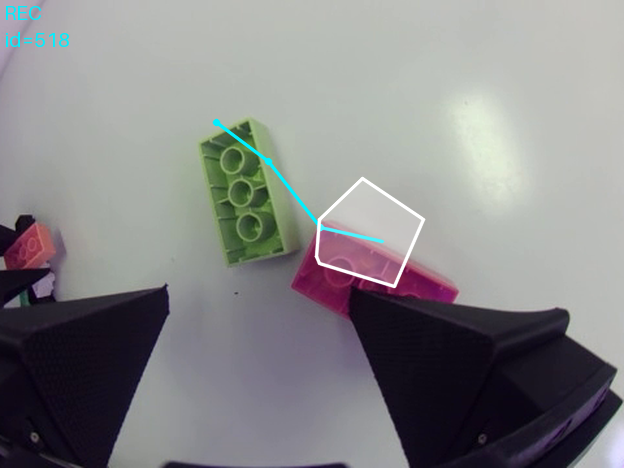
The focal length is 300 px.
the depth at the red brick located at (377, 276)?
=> About 11.5 centimeters.
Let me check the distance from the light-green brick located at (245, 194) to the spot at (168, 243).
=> About 7.3 centimeters.
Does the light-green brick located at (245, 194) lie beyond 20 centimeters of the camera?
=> No.
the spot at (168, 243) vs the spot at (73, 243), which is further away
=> The spot at (73, 243).
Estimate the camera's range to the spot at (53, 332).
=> About 3.9 centimeters.
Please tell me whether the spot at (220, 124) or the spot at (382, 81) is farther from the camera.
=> The spot at (220, 124).
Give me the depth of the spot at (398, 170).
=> About 12.9 centimeters.
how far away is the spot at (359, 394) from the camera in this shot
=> About 14.2 centimeters.
